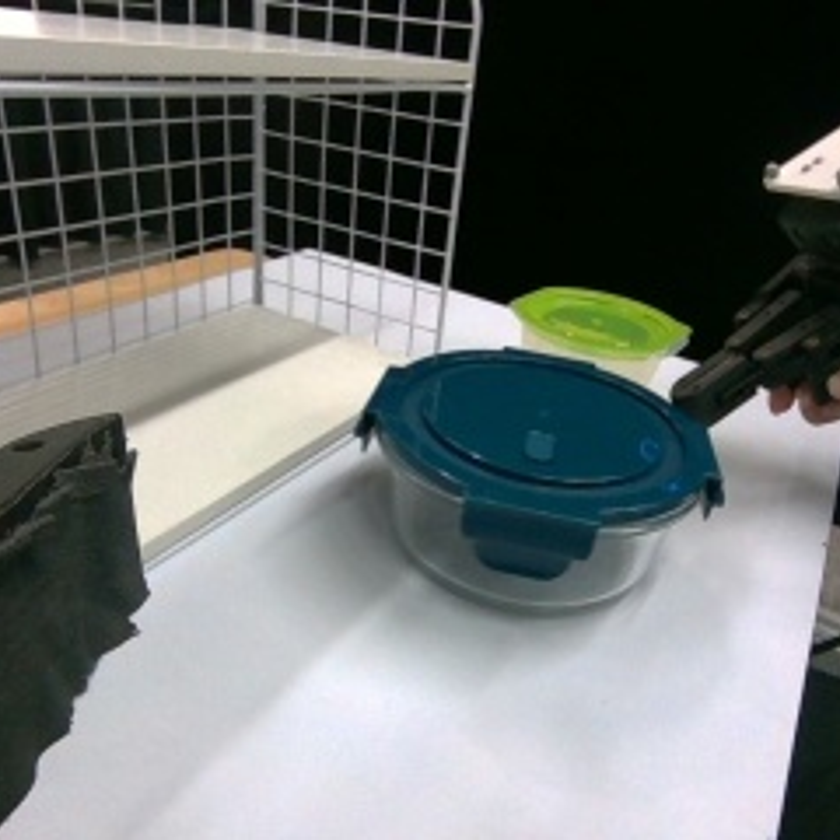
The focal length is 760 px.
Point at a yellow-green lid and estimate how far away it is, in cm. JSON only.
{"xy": [600, 327], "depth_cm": 48.1}
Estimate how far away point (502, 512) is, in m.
0.281
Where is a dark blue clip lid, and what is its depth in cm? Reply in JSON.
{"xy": [533, 435], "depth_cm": 31.9}
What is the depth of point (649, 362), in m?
0.458
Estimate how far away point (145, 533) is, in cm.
31.5
